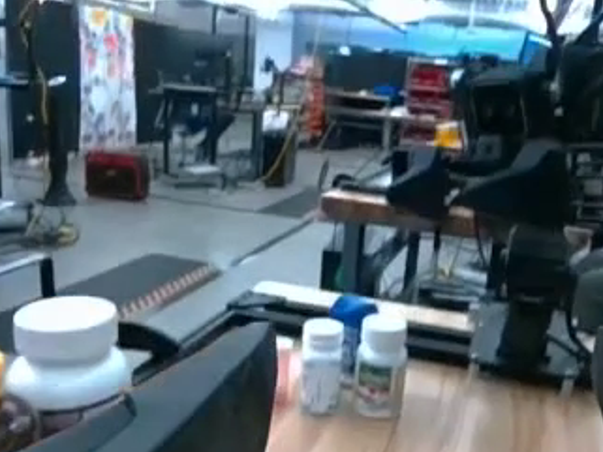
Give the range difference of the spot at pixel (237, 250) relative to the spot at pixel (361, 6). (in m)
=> -1.01
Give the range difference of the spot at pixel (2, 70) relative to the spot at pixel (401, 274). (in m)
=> 1.73
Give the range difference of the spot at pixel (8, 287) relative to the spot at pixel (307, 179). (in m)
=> -2.46
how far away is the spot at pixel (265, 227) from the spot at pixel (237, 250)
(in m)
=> 0.57
